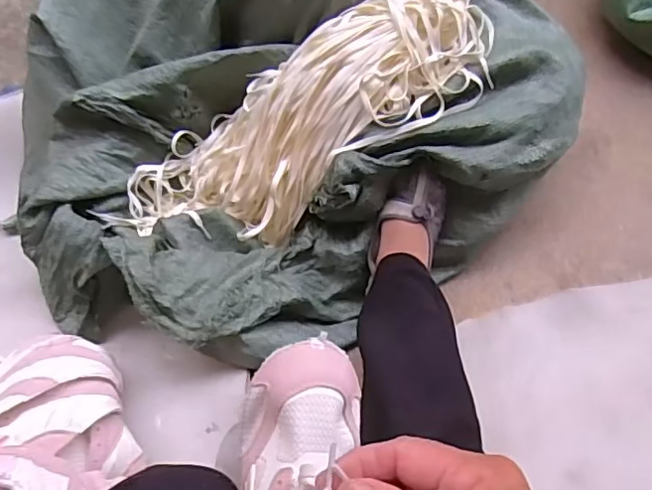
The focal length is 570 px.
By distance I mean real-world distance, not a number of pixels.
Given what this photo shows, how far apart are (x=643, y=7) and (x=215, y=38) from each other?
69.5 cm

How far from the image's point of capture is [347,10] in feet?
2.422

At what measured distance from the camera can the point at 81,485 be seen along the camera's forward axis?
20.75 inches

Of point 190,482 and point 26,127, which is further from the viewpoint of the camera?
point 26,127

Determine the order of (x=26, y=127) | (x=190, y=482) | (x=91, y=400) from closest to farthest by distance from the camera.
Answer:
1. (x=190, y=482)
2. (x=91, y=400)
3. (x=26, y=127)

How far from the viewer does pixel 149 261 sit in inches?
27.08

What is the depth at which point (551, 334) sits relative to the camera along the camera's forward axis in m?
0.782

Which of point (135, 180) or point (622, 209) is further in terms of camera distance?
point (622, 209)

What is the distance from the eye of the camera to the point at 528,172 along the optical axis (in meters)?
0.754

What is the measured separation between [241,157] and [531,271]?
448 millimetres

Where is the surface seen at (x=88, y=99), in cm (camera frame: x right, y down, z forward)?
(-32.2, -19.7, 76.9)

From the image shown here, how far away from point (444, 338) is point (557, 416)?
237mm

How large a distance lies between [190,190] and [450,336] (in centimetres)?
44.3

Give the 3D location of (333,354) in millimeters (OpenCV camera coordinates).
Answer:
(6, 79, 414)

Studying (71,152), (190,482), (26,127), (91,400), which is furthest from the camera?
(26,127)

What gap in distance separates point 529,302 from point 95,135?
665mm

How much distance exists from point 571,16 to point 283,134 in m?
0.695

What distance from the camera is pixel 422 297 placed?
655 millimetres

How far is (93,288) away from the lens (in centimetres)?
76.1

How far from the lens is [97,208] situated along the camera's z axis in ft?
2.611

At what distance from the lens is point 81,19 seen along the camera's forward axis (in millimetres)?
806

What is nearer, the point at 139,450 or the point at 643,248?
the point at 139,450

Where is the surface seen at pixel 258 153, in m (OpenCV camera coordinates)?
(-0.091, -0.122, 0.765)
